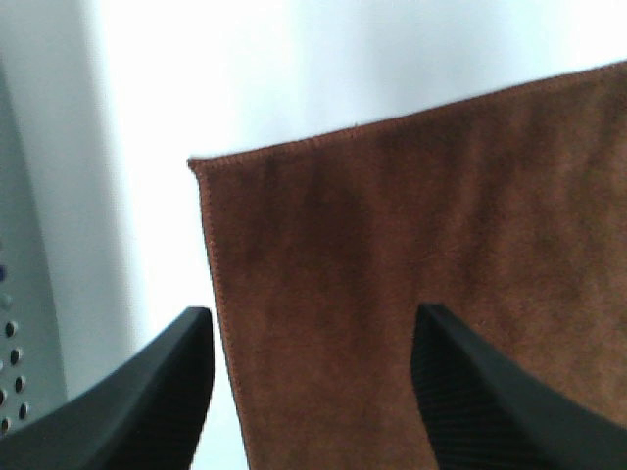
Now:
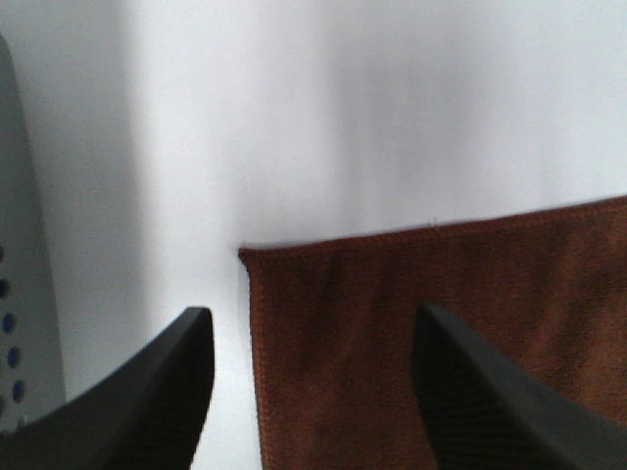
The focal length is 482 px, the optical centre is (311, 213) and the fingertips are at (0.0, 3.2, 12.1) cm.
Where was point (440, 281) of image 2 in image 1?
[363, 174]
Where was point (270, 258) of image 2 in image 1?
[215, 165]
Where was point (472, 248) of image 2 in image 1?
[389, 141]
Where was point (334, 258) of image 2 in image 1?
[270, 161]
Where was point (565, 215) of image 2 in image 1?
[470, 105]
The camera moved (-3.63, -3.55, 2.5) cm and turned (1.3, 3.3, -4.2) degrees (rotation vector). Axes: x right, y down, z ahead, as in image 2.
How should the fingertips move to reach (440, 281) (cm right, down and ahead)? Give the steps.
Same point in image 1: (363, 174)
Lens distortion: small
With the camera's turn undone = (363, 174) rotated by (-1.3, -3.3, 4.2) degrees = (337, 188)
Disparity in x = 337 - 440 = -103 px
Pixels from centre = 337 - 311 = 26 px
Depth = (focal length * move right - pixels from centre * move ahead) / disparity = (482 * (-3.63) - 26 * 2.5) / (-103) = (-1749.66 - 65) / (-103) = -1814.66 / (-103) = 17.6 cm
Right of the camera = (x - centre x) * depth / focal length = (440 - 311) * 17.6 / 482 = 4.7 cm
Down from the camera = (y - centre y) * depth / focal length = (281 - 213) * 17.6 / 482 = 2.5 cm
Offset = (right, down, depth) - fingertips = (4.7, 2.5, 17.6) - (0.0, 3.2, 12.1) = (4.7, -0.7, 5.5) cm
Would closing now pinch that exact spot? no
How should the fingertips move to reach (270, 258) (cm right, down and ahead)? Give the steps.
Same point in image 1: (215, 165)
Lens distortion: small
With the camera's turn undone = (215, 165) rotated by (-1.3, -3.3, 4.2) degrees = (189, 167)
Disparity in y = 167 - 258 = -91 px
Pixels from centre = 167 - 213 = -46 px
Depth = (focal length * move down - pixels from centre * move ahead) / disparity = (482 * (-3.55) - (-46) * 2.5) / (-91) = (-1711.1 - (-115)) / (-91) = -1596.1 / (-91) = 17.5 cm
Right of the camera = (x - centre x) * depth / focal length = (270 - 311) * 17.5 / 482 = -1.5 cm
Down from the camera = (y - centre y) * depth / focal length = (258 - 213) * 17.5 / 482 = 1.6 cm
Offset = (right, down, depth) - fingertips = (-1.5, 1.6, 17.5) - (0.0, 3.2, 12.1) = (-1.5, -1.6, 5.4) cm
Would closing now pinch that exact spot? no
